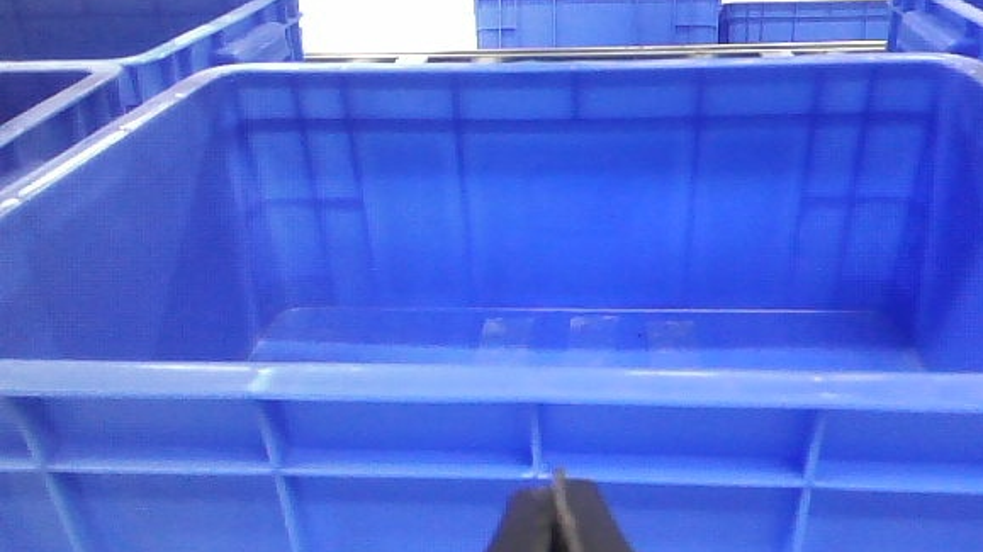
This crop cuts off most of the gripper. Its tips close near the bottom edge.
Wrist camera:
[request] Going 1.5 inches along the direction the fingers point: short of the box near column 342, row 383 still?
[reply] yes
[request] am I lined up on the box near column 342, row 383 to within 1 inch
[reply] no
